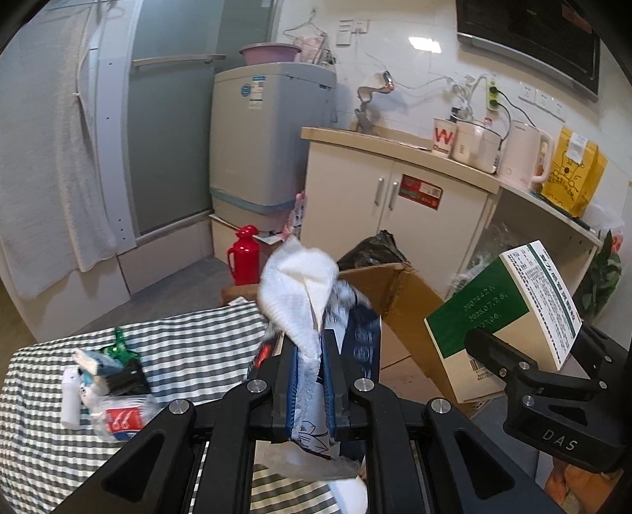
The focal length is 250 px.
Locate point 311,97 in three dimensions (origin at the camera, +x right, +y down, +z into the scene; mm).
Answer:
(-16, -703, 955)

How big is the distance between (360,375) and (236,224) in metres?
1.228

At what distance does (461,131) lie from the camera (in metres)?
0.660

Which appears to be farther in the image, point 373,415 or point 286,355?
point 286,355

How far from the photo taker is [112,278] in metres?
0.921

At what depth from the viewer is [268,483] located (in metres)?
0.196

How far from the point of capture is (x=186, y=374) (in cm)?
29.7

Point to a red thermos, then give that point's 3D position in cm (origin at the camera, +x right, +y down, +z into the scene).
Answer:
(245, 255), at (-29.7, -1.0, 104.7)

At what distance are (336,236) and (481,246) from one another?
58.1cm

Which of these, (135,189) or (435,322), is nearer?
(435,322)

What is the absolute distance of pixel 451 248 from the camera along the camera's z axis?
77.7cm

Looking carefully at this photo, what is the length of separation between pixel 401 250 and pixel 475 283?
796 millimetres

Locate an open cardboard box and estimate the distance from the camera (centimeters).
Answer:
(403, 296), 45.5 centimeters

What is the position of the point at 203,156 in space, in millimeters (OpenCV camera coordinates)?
(-585, -539, 1169)

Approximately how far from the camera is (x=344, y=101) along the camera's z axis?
3.843 ft

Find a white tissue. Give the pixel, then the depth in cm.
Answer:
(297, 292), 12.1 cm

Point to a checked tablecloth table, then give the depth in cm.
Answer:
(186, 345), 33.8 cm

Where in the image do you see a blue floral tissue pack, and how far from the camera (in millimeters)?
[358, 341], 137 millimeters

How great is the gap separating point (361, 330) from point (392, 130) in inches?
47.97

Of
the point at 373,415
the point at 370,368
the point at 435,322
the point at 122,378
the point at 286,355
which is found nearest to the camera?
the point at 373,415

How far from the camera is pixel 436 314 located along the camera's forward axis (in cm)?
16.7

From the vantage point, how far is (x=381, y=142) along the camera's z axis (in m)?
0.768
